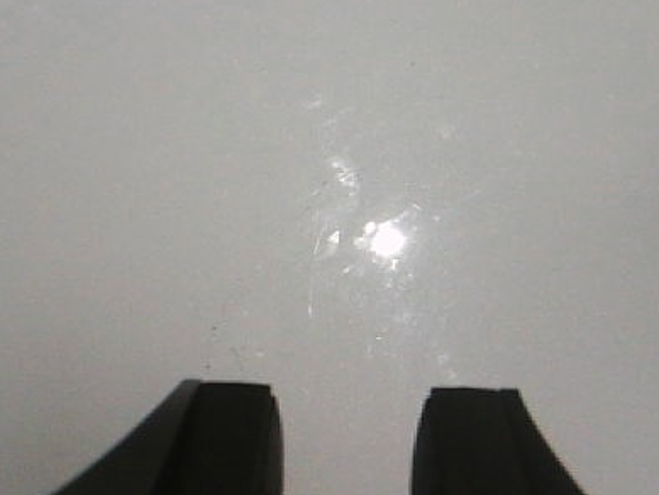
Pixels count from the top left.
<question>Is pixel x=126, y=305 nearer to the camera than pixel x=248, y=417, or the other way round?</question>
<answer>pixel x=248, y=417</answer>
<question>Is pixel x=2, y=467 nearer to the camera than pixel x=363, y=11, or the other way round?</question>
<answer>pixel x=2, y=467</answer>
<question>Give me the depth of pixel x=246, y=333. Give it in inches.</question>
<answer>roughly 16.5 inches</answer>
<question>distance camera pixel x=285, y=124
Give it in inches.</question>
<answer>roughly 18.9 inches</answer>
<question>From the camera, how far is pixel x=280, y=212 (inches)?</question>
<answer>roughly 17.7 inches</answer>
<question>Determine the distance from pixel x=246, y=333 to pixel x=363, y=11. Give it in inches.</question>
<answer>roughly 8.6 inches</answer>
